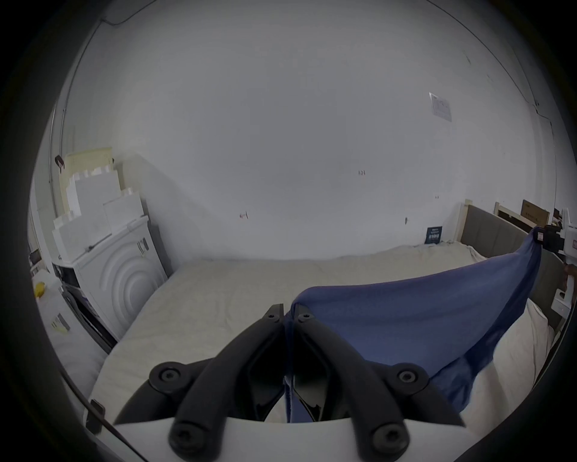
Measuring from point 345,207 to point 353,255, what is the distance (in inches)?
11.24

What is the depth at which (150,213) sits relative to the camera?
895 mm

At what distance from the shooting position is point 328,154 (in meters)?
0.787

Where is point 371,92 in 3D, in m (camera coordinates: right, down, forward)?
(0.440, -0.742, 0.640)

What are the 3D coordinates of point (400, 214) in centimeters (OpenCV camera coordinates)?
(68.6, -10.6, 90.6)

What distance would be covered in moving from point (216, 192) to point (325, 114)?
2.299 ft

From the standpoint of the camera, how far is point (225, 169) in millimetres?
814

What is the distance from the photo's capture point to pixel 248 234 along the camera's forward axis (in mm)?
950

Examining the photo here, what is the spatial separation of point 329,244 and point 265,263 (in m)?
0.381

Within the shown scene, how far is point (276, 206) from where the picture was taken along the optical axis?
0.890 m

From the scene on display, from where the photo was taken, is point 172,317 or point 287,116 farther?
point 287,116

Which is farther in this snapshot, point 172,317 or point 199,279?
point 199,279

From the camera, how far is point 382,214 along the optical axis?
906 millimetres

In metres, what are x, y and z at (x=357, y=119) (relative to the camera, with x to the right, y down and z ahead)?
(0.351, -0.574, 0.709)

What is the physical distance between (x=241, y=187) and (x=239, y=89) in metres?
0.535

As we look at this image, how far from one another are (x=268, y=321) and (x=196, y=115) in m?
1.026

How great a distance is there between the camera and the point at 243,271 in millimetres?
859

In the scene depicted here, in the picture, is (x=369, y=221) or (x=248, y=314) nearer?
(x=248, y=314)

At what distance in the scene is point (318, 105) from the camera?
2.259 ft

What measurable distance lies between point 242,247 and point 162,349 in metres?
0.691

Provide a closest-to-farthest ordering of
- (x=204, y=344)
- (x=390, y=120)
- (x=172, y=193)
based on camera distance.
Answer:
(x=204, y=344), (x=390, y=120), (x=172, y=193)

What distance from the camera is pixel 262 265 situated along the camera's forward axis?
3.021 ft

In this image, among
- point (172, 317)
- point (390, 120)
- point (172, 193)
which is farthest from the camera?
point (172, 193)
